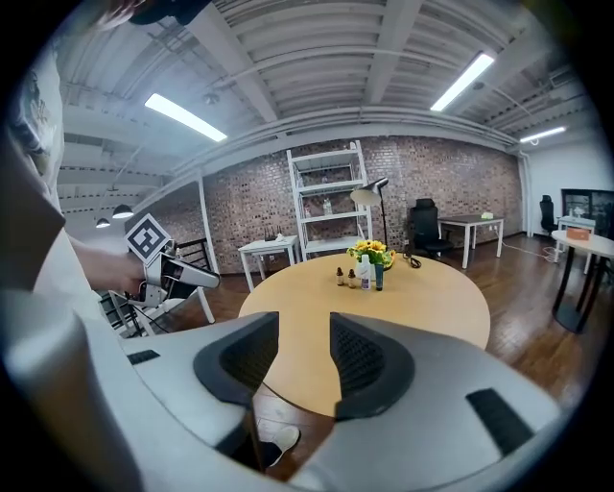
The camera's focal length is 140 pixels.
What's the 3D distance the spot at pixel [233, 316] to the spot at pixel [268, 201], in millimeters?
Best guess: 2029 mm.

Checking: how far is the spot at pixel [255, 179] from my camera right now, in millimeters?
The depth is 2639 mm.

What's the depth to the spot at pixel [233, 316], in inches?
About 64.3 in from the camera.

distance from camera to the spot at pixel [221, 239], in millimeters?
2991 mm or so.

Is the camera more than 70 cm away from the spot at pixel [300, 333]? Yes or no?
No.

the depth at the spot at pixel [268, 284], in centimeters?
Close to 74.5 cm.

